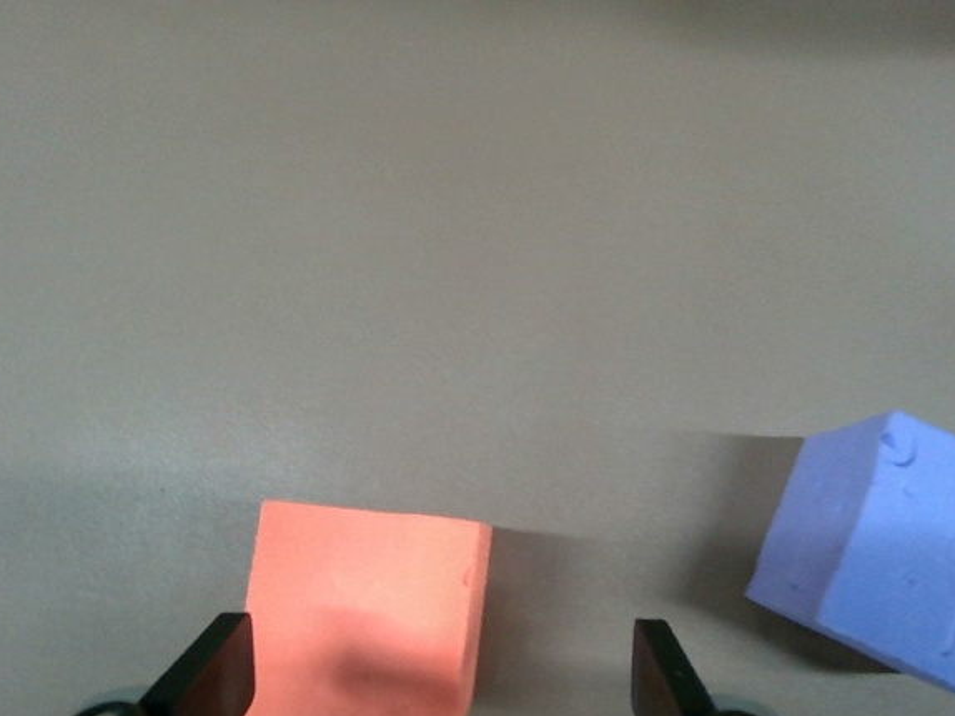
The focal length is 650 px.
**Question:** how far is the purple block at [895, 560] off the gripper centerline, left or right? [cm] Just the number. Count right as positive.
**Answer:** 11.7

